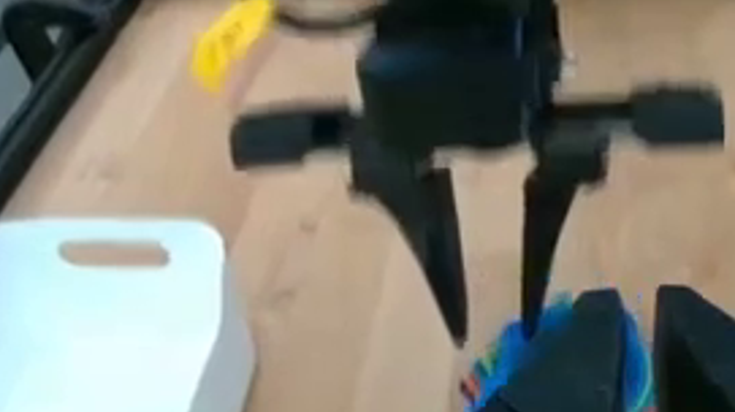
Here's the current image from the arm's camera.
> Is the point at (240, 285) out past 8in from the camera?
yes
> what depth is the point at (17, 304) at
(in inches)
about 18.9in
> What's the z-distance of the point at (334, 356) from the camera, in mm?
about 464mm
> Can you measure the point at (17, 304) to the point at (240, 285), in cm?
about 10.6cm
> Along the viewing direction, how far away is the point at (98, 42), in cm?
about 69.3cm
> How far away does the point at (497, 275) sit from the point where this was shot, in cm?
about 47.9cm
